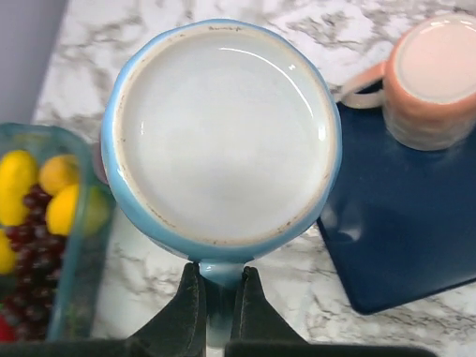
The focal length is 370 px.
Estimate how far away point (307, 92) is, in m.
0.118
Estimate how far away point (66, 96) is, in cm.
57.7
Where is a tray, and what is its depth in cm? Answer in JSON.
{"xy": [418, 224], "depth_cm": 35.2}
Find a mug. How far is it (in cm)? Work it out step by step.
Pixel: (222, 130)
Edge pixels: (134, 55), (306, 228)
Size in pixels = sqrt((306 - 134)**2 + (228 - 55)**2) = 244 px
Real size ~ 7.6 cm
Distance from the camera = focal length * real size / size in pixels = 370 * 7.6 / 244 = 11.5 cm
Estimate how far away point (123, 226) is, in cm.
49.9
